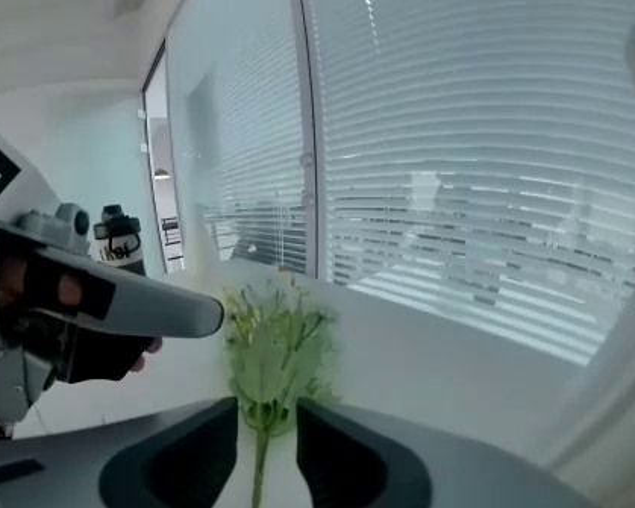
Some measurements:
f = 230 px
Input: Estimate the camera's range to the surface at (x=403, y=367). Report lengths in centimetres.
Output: 27.6 cm
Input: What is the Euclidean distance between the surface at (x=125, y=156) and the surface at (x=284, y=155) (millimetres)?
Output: 2105 mm
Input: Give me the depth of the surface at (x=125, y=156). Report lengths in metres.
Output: 1.677 m
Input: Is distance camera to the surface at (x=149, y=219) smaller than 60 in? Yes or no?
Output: No
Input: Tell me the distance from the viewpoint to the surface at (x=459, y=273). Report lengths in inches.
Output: 15.6 in
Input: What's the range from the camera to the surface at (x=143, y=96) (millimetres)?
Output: 1676 mm
